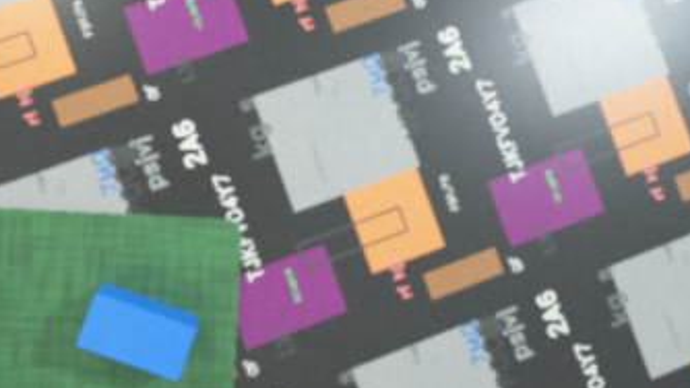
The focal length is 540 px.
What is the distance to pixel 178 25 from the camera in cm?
38.9

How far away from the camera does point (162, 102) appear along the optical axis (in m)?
0.387

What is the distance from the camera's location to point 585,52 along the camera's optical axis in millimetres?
469

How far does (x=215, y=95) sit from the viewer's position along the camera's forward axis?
0.397m

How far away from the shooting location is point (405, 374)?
438 millimetres

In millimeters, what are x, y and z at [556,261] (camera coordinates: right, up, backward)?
(158, -50, -466)

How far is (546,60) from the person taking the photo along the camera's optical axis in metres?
0.461

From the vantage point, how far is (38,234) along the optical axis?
1.197 feet

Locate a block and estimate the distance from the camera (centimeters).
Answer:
[139, 331], 35.5 centimeters

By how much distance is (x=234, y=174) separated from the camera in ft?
1.319
